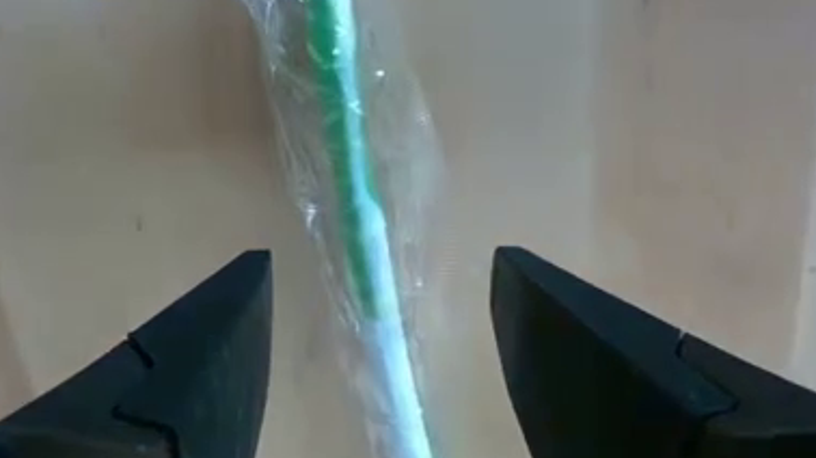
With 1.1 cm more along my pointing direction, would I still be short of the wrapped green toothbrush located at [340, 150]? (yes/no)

Yes.

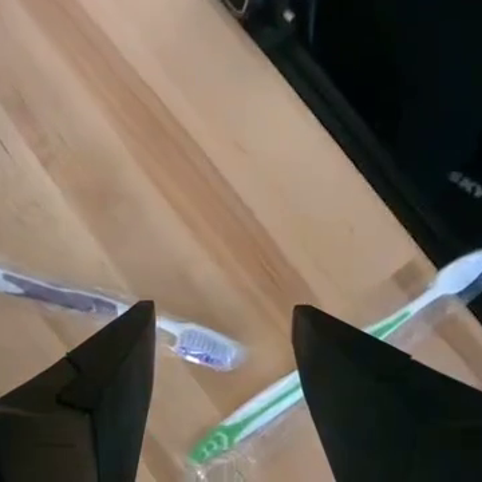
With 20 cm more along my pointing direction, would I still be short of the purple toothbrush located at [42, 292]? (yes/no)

No.

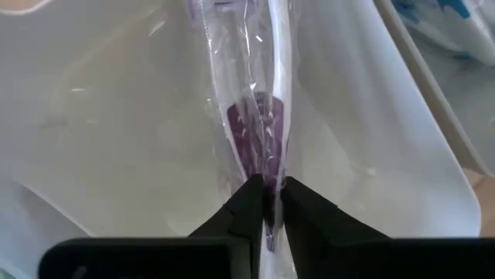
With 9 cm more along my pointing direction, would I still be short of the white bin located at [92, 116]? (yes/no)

No.

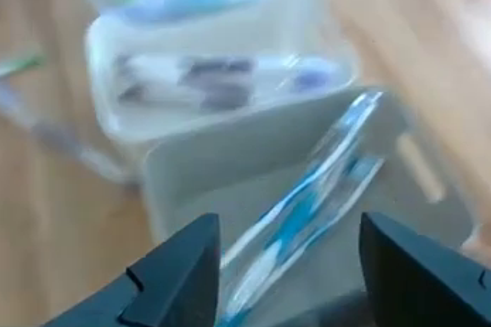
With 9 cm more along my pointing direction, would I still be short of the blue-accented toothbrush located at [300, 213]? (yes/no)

Yes.

